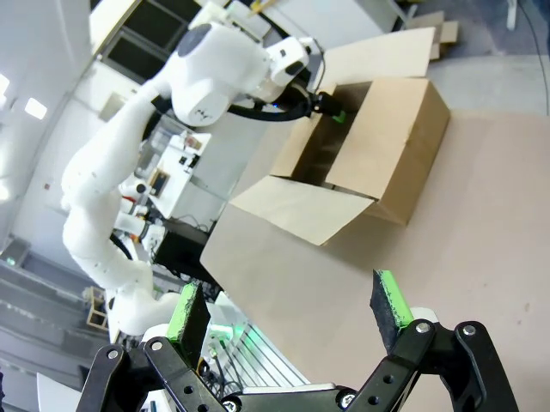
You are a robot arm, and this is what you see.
Distance of pixel (15, 184) from the lens in m? Return JSON. -> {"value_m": 3.87}
Let me know whether pixel (485, 183) is farther from the camera than 0.3 meters. Return JSON. -> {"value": true}
When you look at this picture and think about how far things are from the camera, which would you say is nearer, pixel (98, 46) or pixel (448, 223)? Return JSON. -> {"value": "pixel (448, 223)"}
I want to know how far pixel (106, 24) is from the camera. Measure in m. Return JSON. -> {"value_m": 4.79}
Camera distance of pixel (66, 292) in m? Return JSON. -> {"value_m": 4.26}
